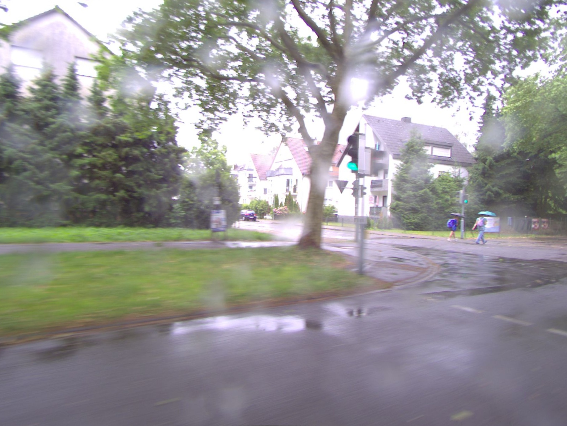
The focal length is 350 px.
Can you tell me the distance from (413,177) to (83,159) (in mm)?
26904

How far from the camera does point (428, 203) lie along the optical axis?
3302 centimetres

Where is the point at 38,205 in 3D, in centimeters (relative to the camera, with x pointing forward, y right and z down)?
(1974, -1418, -43)

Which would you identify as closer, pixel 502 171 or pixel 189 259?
pixel 189 259

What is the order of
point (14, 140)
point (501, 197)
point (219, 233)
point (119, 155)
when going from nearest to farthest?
point (219, 233)
point (14, 140)
point (119, 155)
point (501, 197)

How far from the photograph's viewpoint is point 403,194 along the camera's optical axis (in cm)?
3283

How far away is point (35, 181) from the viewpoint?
18909 millimetres

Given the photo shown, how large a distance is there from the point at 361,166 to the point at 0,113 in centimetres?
2032

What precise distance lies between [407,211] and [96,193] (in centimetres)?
2575

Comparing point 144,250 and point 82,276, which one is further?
point 144,250

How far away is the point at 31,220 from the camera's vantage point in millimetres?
18936

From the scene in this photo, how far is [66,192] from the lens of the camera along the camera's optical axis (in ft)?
63.8

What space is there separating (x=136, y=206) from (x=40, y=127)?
271 inches

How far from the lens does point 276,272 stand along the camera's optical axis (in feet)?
23.5

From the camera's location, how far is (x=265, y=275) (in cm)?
674

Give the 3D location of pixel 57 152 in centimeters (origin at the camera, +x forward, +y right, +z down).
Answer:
(1994, -1314, -341)

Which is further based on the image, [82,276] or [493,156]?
[493,156]

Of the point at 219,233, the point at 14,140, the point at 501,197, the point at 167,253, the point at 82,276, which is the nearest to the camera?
the point at 82,276

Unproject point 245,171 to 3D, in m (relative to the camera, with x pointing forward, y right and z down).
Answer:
(70.80, -7.76, -8.07)

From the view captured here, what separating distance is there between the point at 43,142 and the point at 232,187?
11353 mm

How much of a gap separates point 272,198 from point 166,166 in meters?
26.4

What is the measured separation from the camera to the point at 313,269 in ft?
24.0

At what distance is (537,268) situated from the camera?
32.1 ft
